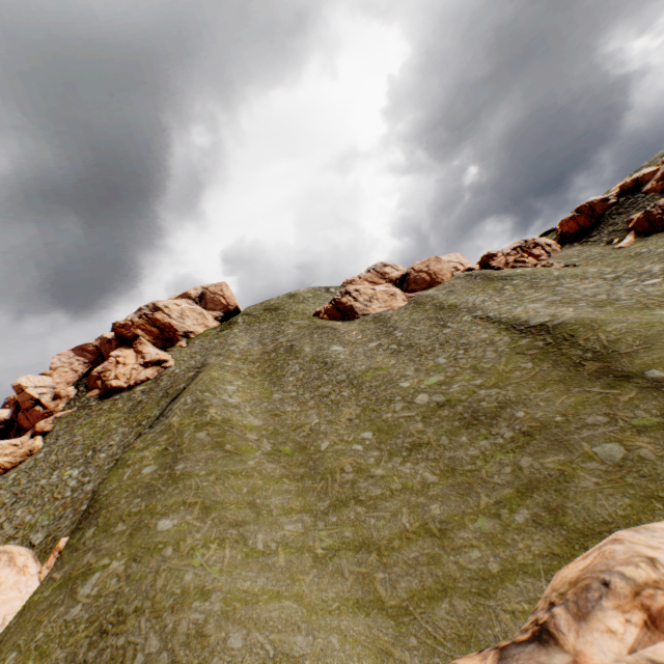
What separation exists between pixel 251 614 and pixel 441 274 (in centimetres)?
5309

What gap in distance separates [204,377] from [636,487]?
127 feet

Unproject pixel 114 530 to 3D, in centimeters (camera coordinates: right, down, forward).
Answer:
(-1311, 1199, 2003)

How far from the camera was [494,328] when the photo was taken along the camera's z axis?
33.2 m

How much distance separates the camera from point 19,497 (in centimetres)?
3766

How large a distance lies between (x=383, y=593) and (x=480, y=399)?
15.0 m

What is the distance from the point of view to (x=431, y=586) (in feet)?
46.2

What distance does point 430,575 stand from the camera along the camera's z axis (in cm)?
1457

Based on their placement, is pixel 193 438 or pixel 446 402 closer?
pixel 446 402

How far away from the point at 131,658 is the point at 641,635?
55.9 feet

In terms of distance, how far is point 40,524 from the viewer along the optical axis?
107 ft

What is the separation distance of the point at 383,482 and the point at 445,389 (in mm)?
10373

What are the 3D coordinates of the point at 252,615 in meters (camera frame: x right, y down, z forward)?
(-3.14, 11.22, 13.12)

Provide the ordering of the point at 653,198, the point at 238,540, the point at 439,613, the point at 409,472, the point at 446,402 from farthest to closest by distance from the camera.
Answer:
the point at 653,198 → the point at 446,402 → the point at 409,472 → the point at 238,540 → the point at 439,613

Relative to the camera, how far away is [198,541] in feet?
58.0

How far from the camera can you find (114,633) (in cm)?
1394

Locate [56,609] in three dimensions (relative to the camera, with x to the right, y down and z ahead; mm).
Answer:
(-13353, 13453, 16094)

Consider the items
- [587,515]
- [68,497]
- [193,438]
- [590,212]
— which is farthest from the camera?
[590,212]

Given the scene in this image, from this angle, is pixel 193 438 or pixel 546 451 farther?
pixel 193 438

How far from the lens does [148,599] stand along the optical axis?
14.9m

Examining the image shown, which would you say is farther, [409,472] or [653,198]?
[653,198]

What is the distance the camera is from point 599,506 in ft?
47.3

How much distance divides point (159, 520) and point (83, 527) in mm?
6821
